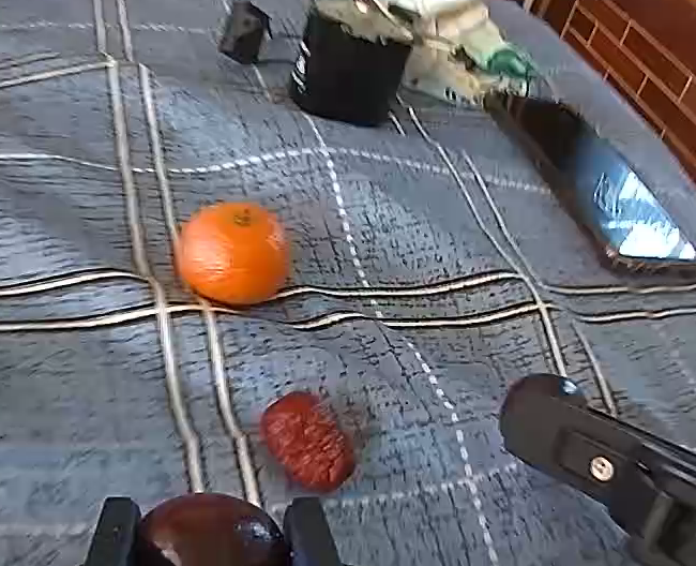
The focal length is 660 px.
Q1. what depth is the phone at (603, 193) at
A1. It's 0.355 m away.

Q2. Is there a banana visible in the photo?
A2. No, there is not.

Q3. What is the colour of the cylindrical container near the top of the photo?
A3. The cylindrical container is black.

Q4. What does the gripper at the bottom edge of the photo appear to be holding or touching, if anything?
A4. A shiny, dark reddish-brown rounded object.

Q5. Tell me the distance from the camera to the wrinkled red date at (308, 442).
A5. It's 0.180 m away.

Q6. Could you work out the distance between the orange at (233, 254) and the phone at (603, 193)?
A6. Looks like 0.237 m.

